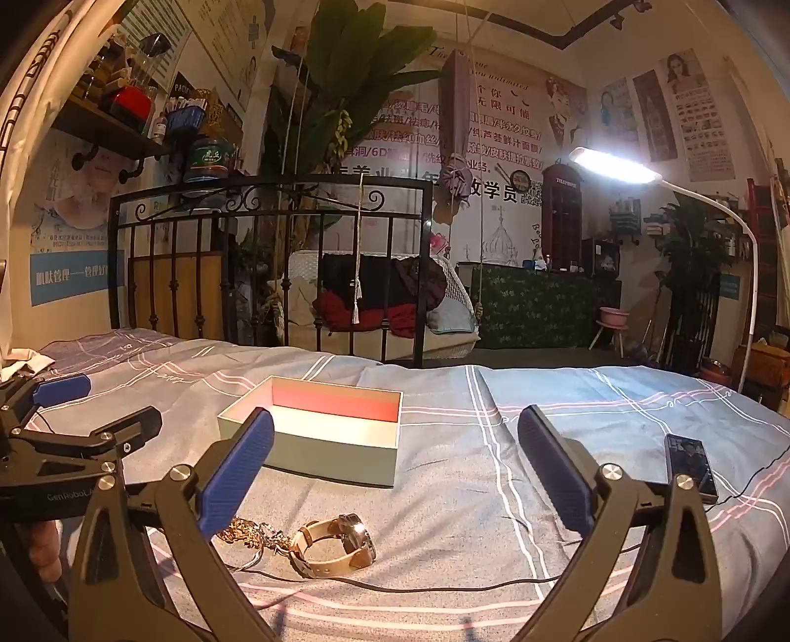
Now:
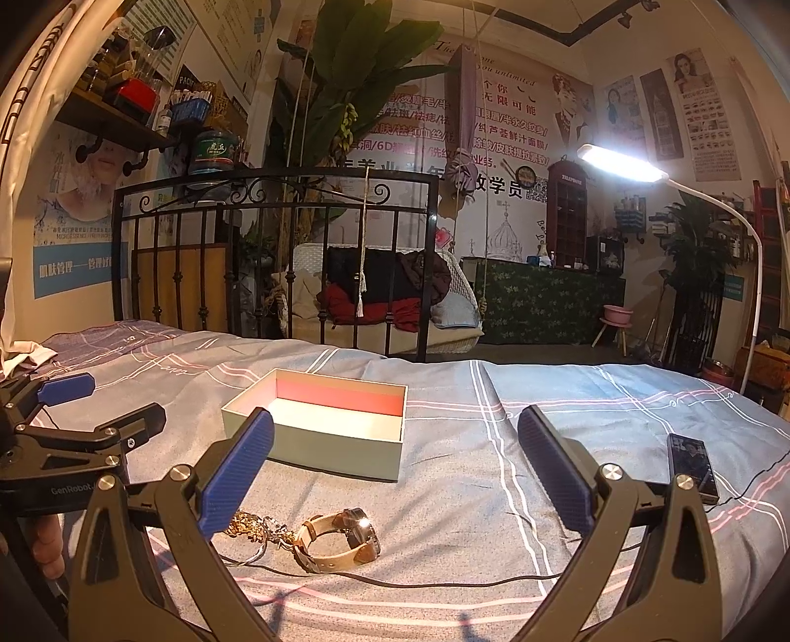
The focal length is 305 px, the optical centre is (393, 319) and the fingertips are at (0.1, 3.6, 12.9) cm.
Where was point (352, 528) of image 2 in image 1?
[347, 533]
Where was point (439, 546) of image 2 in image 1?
[434, 551]
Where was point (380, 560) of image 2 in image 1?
[375, 566]
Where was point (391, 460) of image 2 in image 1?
[386, 465]
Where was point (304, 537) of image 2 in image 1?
[300, 542]
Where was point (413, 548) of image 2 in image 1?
[408, 554]
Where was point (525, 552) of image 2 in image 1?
[521, 556]
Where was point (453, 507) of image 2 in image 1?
[448, 512]
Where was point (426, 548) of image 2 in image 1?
[421, 553]
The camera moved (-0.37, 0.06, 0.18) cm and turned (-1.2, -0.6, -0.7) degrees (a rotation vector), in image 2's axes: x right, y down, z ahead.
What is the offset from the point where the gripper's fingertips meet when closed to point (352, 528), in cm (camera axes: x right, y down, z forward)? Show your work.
Match in image 1: (347, 533)
Lens distortion: too large to triangulate
Estimated depth: about 18.9 cm
Right of the camera: about -3.1 cm
Down from the camera: about 15.7 cm
Offset = (right, down, depth) - fingertips = (-3.1, 15.7, 18.9) - (0.1, 3.6, 12.9) = (-3.2, 12.1, 6.0) cm
Between the fingers? no
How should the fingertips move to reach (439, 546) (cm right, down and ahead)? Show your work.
Match in image 1: (434, 551)
Lens distortion: too large to triangulate
Estimated depth: about 17.6 cm
Right of the camera: about 3.4 cm
Down from the camera: about 16.6 cm
Offset = (right, down, depth) - fingertips = (3.4, 16.6, 17.6) - (0.1, 3.6, 12.9) = (3.3, 13.0, 4.7) cm
Between the fingers? no
